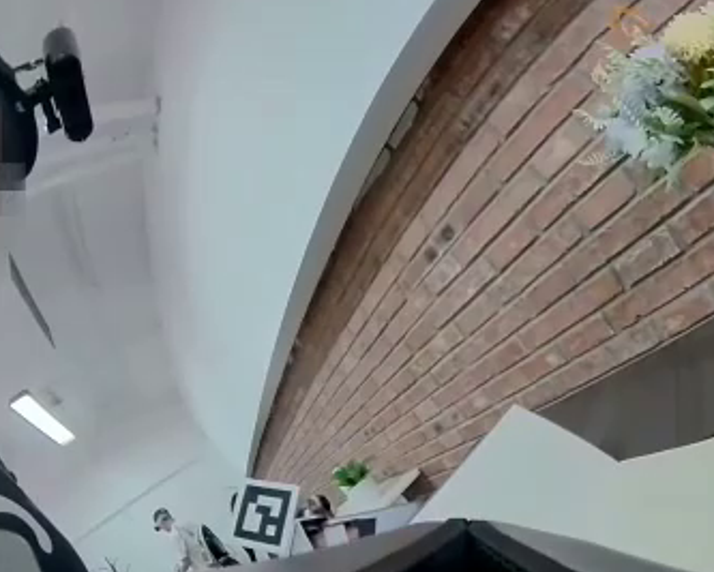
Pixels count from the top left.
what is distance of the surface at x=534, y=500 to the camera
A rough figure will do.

That's 9 in.

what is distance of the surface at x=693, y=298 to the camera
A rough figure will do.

That's 13 in.

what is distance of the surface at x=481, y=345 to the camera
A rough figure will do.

That's 27 in.

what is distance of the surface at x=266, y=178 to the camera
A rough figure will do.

That's 36 in.

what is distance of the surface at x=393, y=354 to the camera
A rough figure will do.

That's 37 in.

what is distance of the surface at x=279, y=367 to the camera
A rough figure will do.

That's 55 in.

